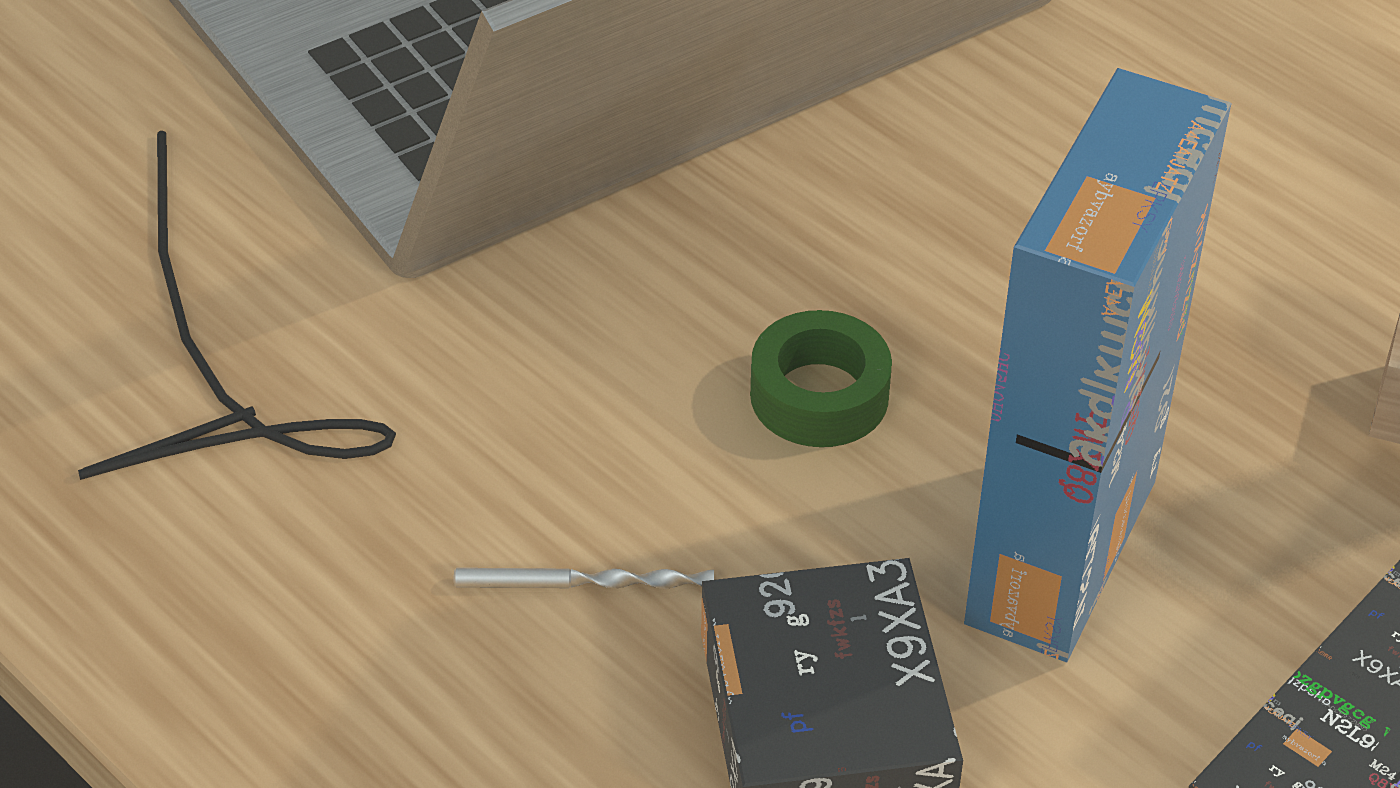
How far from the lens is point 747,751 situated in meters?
0.871

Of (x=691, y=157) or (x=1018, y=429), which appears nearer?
(x=1018, y=429)

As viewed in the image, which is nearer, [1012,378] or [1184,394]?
[1012,378]

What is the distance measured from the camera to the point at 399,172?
1.080 m

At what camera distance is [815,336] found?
1.017 m

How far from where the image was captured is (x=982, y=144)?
1.113m

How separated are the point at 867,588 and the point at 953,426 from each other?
11.2cm

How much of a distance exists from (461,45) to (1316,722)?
0.460m

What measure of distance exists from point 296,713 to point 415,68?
1.033 feet

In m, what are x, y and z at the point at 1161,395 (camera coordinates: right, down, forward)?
(0.156, 0.001, 0.930)

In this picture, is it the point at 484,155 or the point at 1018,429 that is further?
the point at 484,155

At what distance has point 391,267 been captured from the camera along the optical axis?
3.461ft

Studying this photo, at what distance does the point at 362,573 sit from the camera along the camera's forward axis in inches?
37.69

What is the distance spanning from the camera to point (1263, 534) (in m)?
0.974

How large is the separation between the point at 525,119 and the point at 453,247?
10.2 cm

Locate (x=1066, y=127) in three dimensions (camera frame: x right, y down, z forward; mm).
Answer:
(149, -108, 1120)

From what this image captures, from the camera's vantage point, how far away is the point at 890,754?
0.870 meters

